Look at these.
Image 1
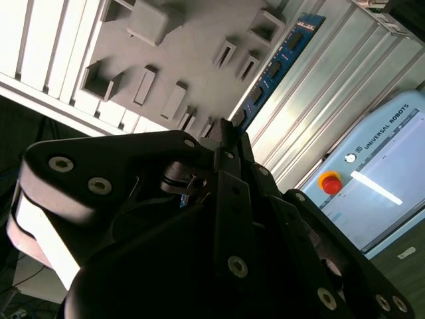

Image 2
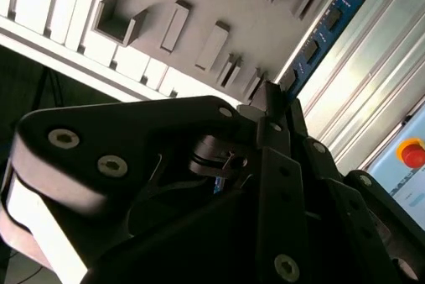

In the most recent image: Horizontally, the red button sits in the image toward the right.
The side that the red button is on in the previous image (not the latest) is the right.
